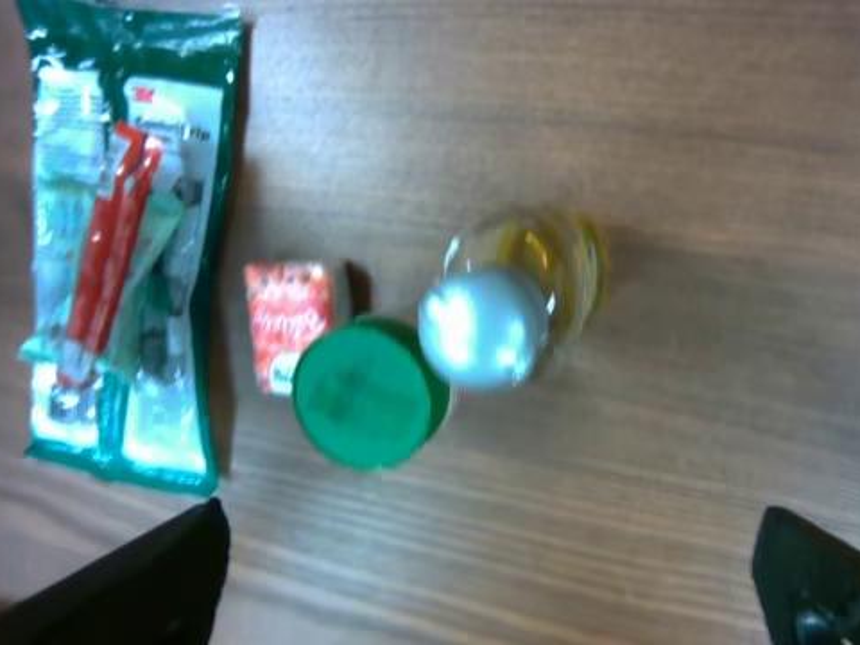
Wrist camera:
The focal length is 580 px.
In the picture from the camera on the wrist, what's the up/down difference between the green package @ (135, 65) and the gripper's direction line?
0.068 metres up

How far does the hand have to reach forward to get level with the green package @ (135, 65)?
0.286 metres

